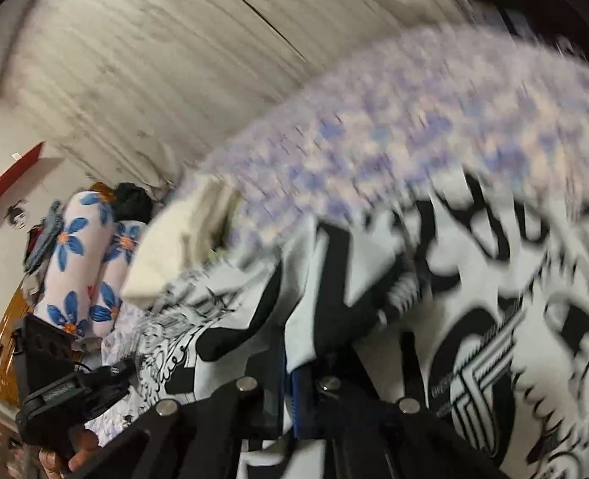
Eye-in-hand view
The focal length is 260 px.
Question: what depth is the spot at (x=471, y=299) at
Use millimeters. Answer in a sentence.
Answer: The depth of the spot at (x=471, y=299) is 143 mm.

Question: What's the straight distance from the spot at (x=284, y=211) over to the spot at (x=362, y=206)? Use millimeters. Answer in a sentence.
Answer: The spot at (x=362, y=206) lies at a distance from the spot at (x=284, y=211) of about 149 mm.

Question: For my depth test, please say which of the spot at (x=344, y=115) and the spot at (x=476, y=152) is the farther object. Answer in a sentence.
Answer: Given the spot at (x=344, y=115) and the spot at (x=476, y=152), the farther one from the lens is the spot at (x=344, y=115).

